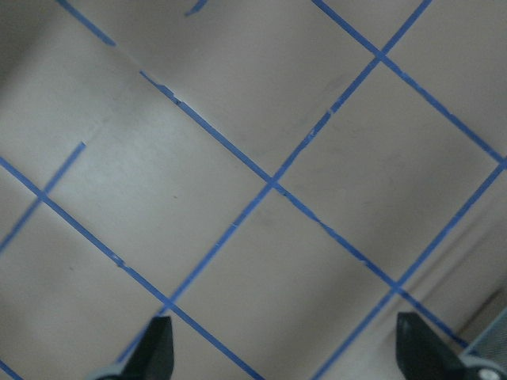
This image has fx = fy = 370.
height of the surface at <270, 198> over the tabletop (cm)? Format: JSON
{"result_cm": 0.0}
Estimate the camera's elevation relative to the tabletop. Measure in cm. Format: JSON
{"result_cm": 53.7}
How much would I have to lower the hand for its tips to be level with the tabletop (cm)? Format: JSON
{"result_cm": 38.0}
